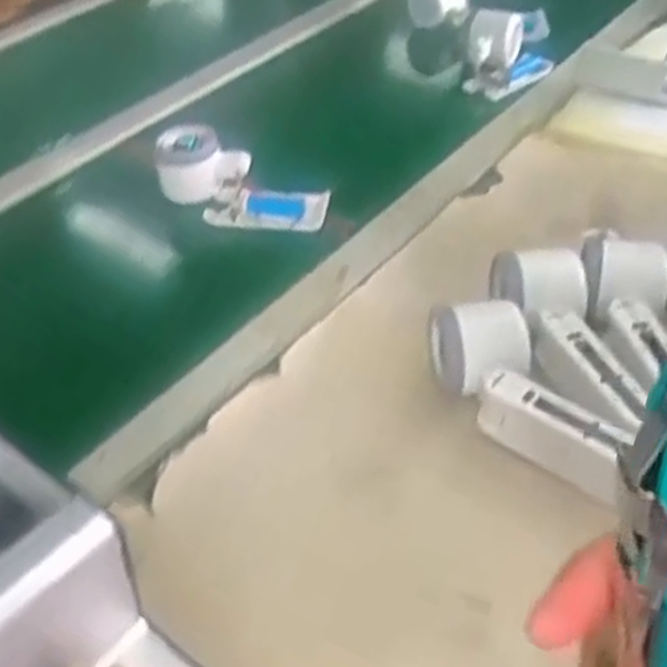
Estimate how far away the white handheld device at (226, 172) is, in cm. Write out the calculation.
Edges: (155, 140), (320, 230)
True size ≈ 16.6 cm
Size in pixels = √((320 - 155)² + (230 - 140)²) = 188 px
Focal length ≈ 880 px
Depth = focal length · true size / size in pixels = 880 · 16.6 / 188 = 77.7 cm
